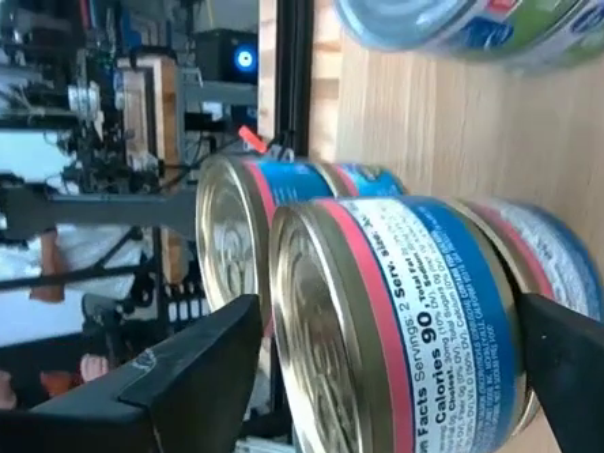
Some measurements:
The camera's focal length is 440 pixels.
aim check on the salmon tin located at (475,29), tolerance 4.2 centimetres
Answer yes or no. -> No
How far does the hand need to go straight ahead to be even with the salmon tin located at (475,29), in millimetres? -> Looks like 25 millimetres.
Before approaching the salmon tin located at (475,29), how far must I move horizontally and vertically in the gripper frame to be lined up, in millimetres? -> It's 19 millimetres right and 67 millimetres up in the gripper's frame.
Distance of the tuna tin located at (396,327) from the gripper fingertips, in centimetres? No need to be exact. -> About 1 centimetre.
